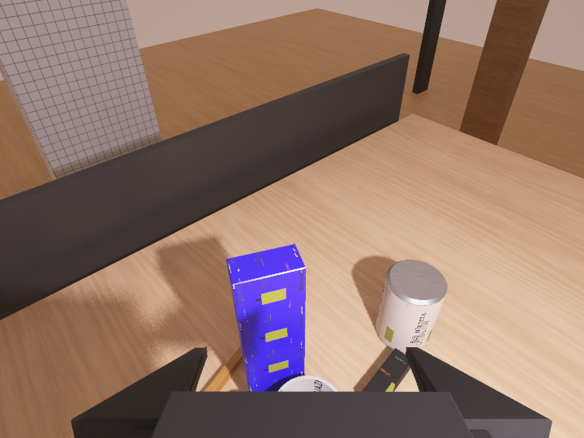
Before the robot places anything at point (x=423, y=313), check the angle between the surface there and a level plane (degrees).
90°
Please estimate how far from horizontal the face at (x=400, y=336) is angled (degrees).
90°
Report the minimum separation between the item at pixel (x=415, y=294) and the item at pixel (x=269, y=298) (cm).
13 cm
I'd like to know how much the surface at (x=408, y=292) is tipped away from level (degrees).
1°
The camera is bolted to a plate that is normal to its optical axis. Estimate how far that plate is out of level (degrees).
50°
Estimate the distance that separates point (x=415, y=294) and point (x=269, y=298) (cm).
21 cm
